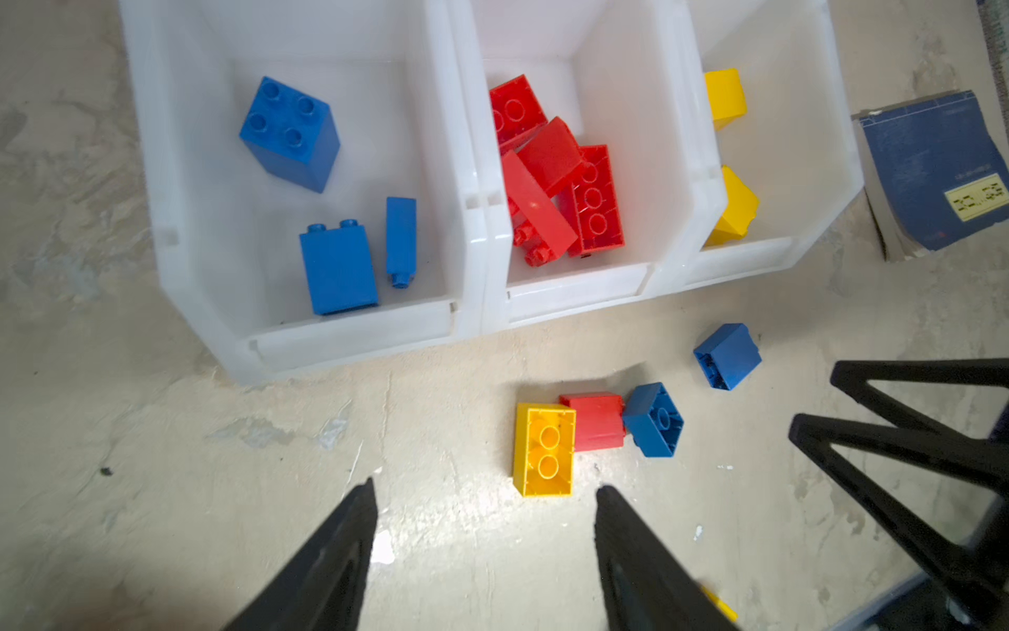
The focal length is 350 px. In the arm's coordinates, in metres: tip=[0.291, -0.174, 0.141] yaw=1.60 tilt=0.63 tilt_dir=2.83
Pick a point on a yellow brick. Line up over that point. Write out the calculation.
Yellow brick: at (545, 450)
Spot straight below the gripper: (432, 420)
Error right in the image ≈ 0.067 m
Error up in the image ≈ -0.017 m
Image right, in the arm's axes = (cos(yaw), sin(yaw)) = (cos(1.60), sin(1.60)) = (-0.029, 1.000)
Image up, in the arm's axes = (-sin(yaw), cos(yaw)) = (-1.000, -0.029)
Move = error right × image right + error up × image up = 0.067 × (-0.029, 1.000) + (-0.017) × (-1.000, -0.029) = (0.015, 0.067) m
New position = tip + move = (0.291, -0.174) + (0.015, 0.067) = (0.306, -0.107) m
Length of the move = √(0.015² + 0.067²) = 0.069 m
Lined up to begin with (within 0.02 m)? 0.069 ≥ 0.02, so no
